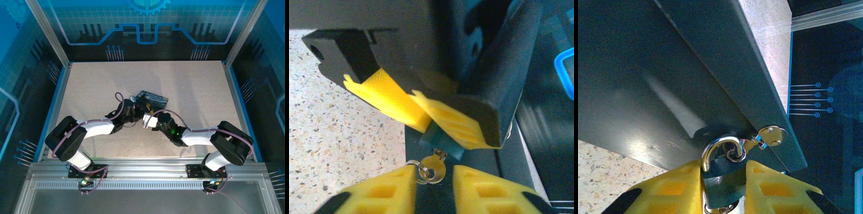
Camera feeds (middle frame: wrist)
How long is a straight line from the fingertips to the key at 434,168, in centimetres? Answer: About 0.7 cm from the key at 434,168.
